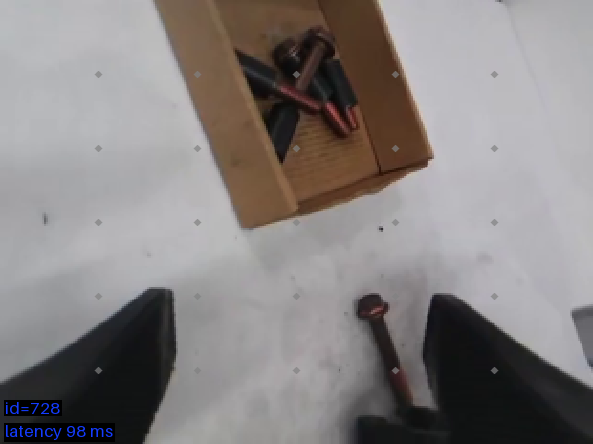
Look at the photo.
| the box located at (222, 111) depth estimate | 22.5 centimetres |
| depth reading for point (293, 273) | 26.0 centimetres |
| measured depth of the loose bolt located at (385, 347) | 28.3 centimetres |
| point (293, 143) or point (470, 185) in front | point (293, 143) |
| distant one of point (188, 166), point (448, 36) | point (448, 36) |
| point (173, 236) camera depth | 21.4 centimetres |
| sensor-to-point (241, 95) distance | 21.4 centimetres |
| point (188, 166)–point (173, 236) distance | 3.7 centimetres |
